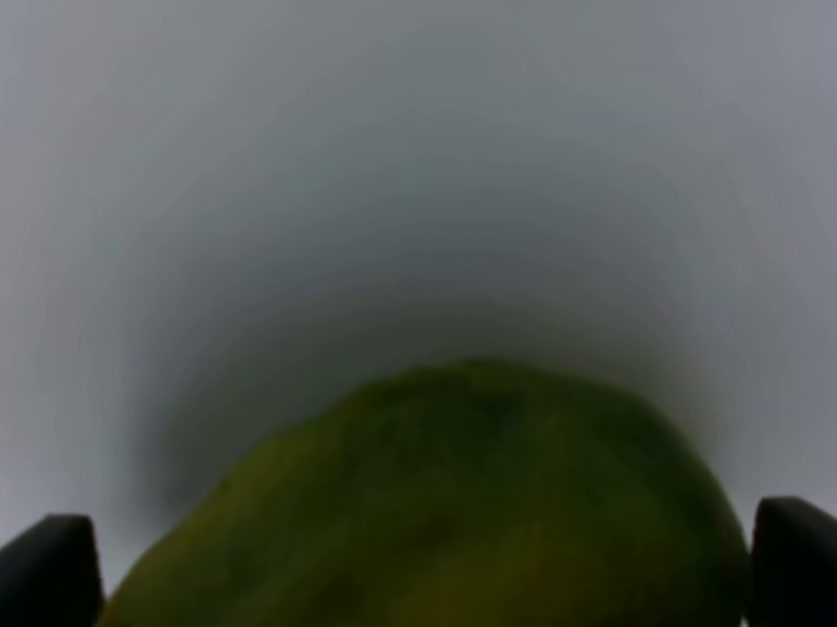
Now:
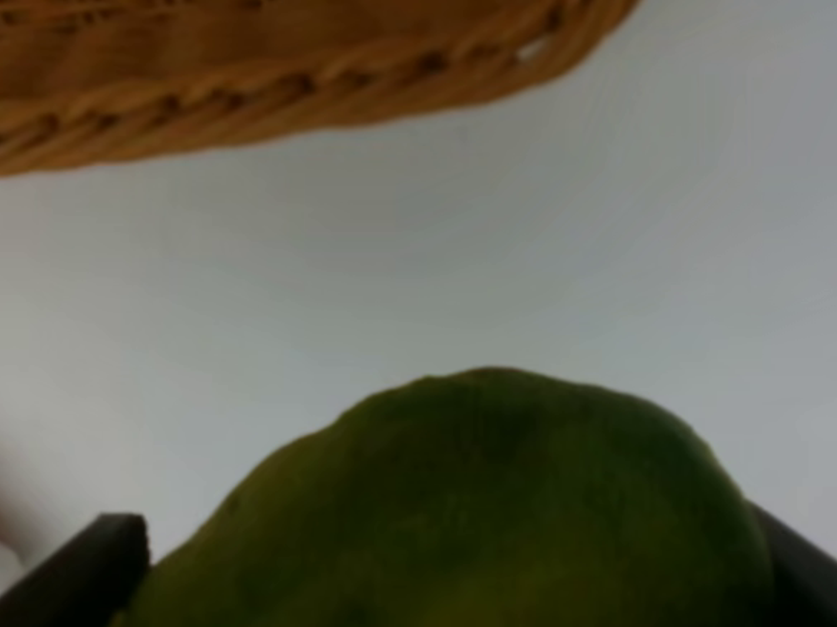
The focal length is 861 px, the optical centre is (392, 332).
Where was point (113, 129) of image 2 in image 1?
out of view
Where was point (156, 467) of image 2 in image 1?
out of view
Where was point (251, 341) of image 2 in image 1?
out of view
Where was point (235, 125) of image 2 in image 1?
out of view
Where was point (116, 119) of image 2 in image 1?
out of view
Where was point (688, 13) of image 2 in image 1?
out of view
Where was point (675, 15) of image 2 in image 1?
out of view
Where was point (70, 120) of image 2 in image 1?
out of view
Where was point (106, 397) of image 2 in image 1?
out of view
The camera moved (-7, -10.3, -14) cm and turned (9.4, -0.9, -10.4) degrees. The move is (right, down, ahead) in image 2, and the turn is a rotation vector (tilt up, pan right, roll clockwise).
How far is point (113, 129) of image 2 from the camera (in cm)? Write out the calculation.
In image 1: out of view, so can't triangulate
Depth ~ 17.4 cm
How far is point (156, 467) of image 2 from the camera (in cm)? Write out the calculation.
In image 1: out of view, so can't triangulate
Depth ~ 25.5 cm
